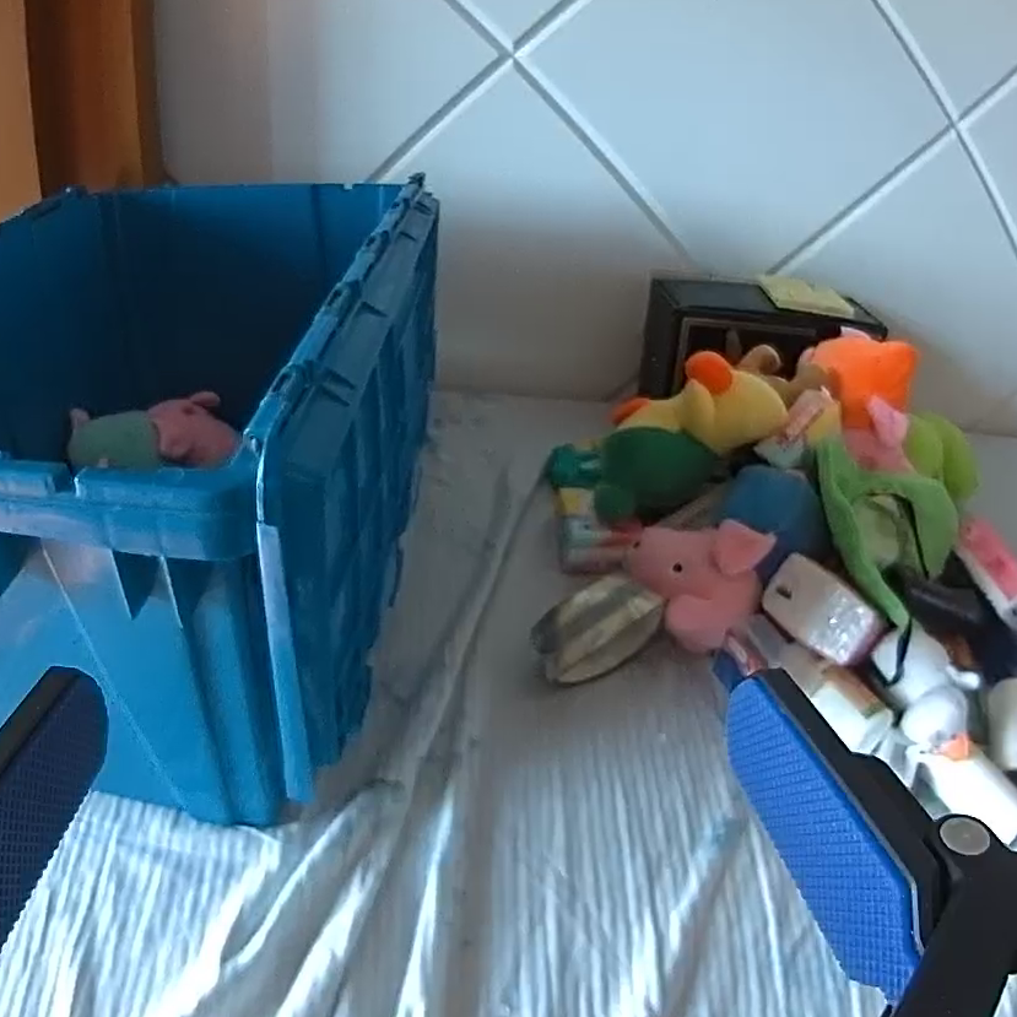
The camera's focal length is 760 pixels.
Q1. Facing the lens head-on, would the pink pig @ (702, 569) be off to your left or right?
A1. left

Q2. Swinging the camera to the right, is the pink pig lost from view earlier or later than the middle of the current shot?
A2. later

